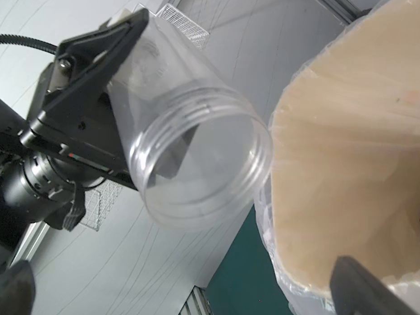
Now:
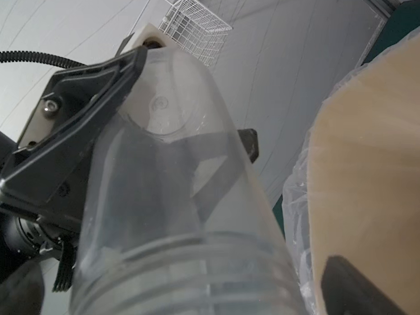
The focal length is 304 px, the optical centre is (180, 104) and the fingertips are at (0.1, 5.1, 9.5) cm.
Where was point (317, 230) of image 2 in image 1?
[278, 189]
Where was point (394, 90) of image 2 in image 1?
[339, 76]
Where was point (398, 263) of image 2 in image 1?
[345, 217]
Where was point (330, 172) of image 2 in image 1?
[289, 146]
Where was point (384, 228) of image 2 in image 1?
[333, 189]
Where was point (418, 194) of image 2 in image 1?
[363, 163]
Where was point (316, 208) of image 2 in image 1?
[276, 173]
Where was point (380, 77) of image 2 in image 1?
[327, 66]
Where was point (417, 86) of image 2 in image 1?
[357, 72]
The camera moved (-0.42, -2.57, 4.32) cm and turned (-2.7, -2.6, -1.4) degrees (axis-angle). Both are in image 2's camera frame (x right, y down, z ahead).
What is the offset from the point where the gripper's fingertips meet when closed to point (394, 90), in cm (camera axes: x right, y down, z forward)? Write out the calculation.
Match in image 1: (339, 76)
Lens distortion: small
Without the rotation = (339, 76) rotated by (2.7, 2.6, 1.4) degrees = (359, 65)
Disparity in x = 359 − 394 = -35 px
Pixels from centre = 359 − 180 = 179 px
Depth = (focal length × move right − pixels from centre × move ahead) ÷ disparity = (304 × (-0.42) − 179 × 4.32) ÷ (-35) = (-127.68 − 773.28) ÷ (-35) = -900.96 ÷ (-35) = 25.7 cm
Right of the camera = (x − centre x) × depth ÷ focal length = (394 − 180) × 25.7 ÷ 304 = 18.1 cm
Down from the camera = (y − centre y) × depth ÷ focal length = (90 − 104) × 25.7 ÷ 304 = -1.2 cm
Offset = (right, down, depth) − fingertips = (18.1, -1.2, 25.7) − (0.1, 5.1, 9.5) = (18.0, -6.3, 16.2) cm
If I closed now, would that point be between the fingertips? no
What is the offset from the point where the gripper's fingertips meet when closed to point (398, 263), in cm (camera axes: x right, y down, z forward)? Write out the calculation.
Match in image 1: (345, 217)
Lens distortion: small
Without the rotation = (345, 217) rotated by (2.7, 2.6, 1.4) degrees = (358, 208)
Disparity in y = 208 − 263 = -55 px
Pixels from centre = 208 − 104 = 104 px
Depth = (focal length × move down − pixels from centre × move ahead) ÷ disparity = (304 × (-2.57) − 104 × 4.32) ÷ (-55) = (-781.28 − 449.28) ÷ (-55) = -1230.56 ÷ (-55) = 22.4 cm
Right of the camera ≈ 16.0 cm
Down from the camera ≈ 11.0 cm
Offset = (right, down, depth) − fingertips = (16.0, 11.0, 22.4) − (0.1, 5.1, 9.5) = (15.9, 5.9, 12.9) cm
If I closed now, would that point be between the fingertips? no
